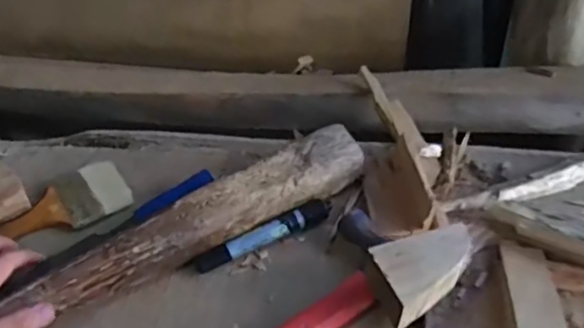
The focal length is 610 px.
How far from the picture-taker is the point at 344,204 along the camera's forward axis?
1.954 ft

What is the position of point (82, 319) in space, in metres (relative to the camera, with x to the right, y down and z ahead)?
(-0.182, 0.134, 0.517)

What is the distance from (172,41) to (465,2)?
0.467 metres

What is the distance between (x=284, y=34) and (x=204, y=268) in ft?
1.447

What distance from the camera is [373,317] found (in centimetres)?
51.9

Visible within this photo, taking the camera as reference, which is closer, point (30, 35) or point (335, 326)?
point (335, 326)

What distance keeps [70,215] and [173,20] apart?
433 mm

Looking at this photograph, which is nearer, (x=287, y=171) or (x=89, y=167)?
(x=287, y=171)

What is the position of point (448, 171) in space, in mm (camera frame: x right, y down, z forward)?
(154, 7, 616)

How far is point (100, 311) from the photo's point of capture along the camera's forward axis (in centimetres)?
52.1

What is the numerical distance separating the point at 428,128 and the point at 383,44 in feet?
0.711

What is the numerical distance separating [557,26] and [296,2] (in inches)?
13.39

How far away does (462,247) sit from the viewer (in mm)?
492

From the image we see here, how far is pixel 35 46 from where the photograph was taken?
3.195ft

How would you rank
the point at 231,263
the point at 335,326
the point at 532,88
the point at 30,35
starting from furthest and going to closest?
the point at 30,35 → the point at 532,88 → the point at 231,263 → the point at 335,326

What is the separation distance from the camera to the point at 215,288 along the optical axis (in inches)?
21.13

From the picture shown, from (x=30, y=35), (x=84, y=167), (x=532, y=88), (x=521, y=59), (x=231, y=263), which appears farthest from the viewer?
(x=30, y=35)

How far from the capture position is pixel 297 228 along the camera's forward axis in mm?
569

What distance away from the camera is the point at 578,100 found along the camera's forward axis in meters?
0.698

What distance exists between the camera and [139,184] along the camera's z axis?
626 mm

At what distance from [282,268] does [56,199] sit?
0.792 feet

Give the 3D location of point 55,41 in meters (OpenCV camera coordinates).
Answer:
(-0.391, -0.202, 0.967)
